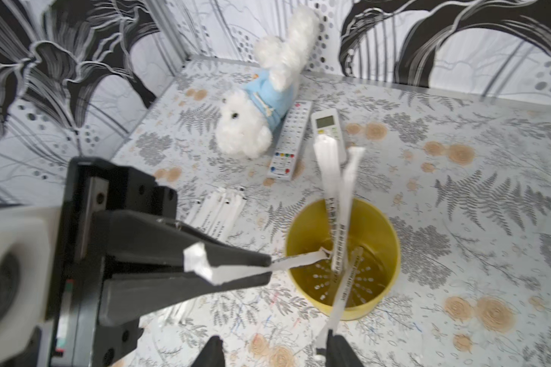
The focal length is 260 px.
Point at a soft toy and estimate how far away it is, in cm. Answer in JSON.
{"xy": [255, 108], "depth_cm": 47.9}
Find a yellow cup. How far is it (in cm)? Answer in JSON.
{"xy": [371, 221], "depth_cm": 29.4}
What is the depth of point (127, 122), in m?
0.76
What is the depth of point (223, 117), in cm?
48.9
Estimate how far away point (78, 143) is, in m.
0.67
